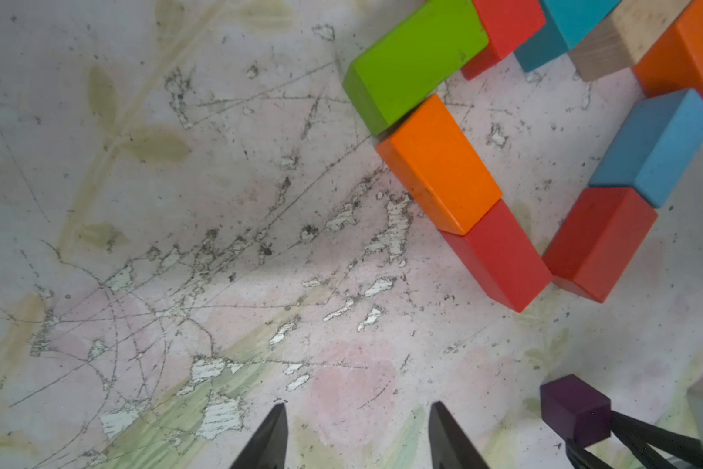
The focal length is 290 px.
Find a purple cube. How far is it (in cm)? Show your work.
Pixel: (575, 406)
Edge pixels: (559, 435), (591, 386)
Span in the image = sqrt((591 - 559)**2 + (435 - 386)**2) = 59 px
True span ~ 3.9 cm
Distance = focal length * true span / span in the image = 290 * 3.9 / 59 = 19.2 cm
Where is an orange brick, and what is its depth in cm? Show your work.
Pixel: (430, 155)
Edge pixels: (405, 121), (480, 218)
Span in the image = sqrt((480 - 405)**2 + (218 - 121)**2) = 123 px
True span ~ 5.9 cm
Distance = focal length * true span / span in the image = 290 * 5.9 / 123 = 13.9 cm
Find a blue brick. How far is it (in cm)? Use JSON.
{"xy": [650, 153], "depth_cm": 16.7}
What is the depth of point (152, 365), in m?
0.16
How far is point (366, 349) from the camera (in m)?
0.18
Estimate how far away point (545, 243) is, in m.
0.20
